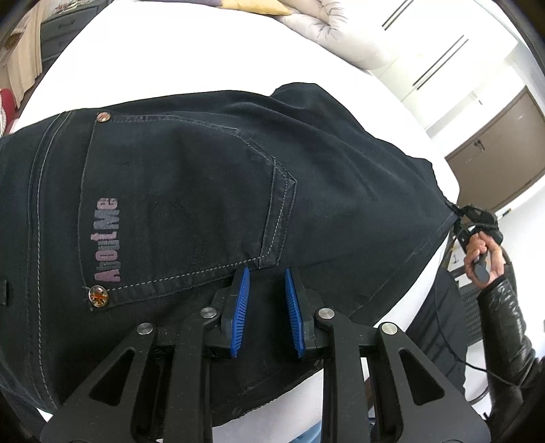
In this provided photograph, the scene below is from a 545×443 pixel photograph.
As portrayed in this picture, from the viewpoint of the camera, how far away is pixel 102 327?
0.074 meters

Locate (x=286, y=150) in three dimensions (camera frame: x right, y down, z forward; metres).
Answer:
(0.017, -0.066, 0.182)

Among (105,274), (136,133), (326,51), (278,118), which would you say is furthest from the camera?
(326,51)

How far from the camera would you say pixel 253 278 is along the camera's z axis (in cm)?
13.2

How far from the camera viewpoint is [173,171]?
5.04 inches

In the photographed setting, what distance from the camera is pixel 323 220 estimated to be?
0.167m

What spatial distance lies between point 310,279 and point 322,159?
0.116 metres

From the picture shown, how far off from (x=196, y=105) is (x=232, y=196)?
0.103 metres

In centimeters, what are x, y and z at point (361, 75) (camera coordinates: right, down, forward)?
(46.4, -72.5, 76.8)

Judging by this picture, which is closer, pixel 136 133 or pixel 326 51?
pixel 136 133

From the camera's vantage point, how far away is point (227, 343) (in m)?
0.065

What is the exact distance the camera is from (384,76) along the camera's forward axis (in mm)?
1657

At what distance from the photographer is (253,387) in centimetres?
9.4

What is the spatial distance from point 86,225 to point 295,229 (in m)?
0.138

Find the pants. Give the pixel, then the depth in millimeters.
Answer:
[211, 191], 136 millimeters

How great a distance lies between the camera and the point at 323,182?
0.183 meters

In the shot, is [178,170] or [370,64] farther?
[370,64]

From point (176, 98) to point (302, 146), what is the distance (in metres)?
0.130
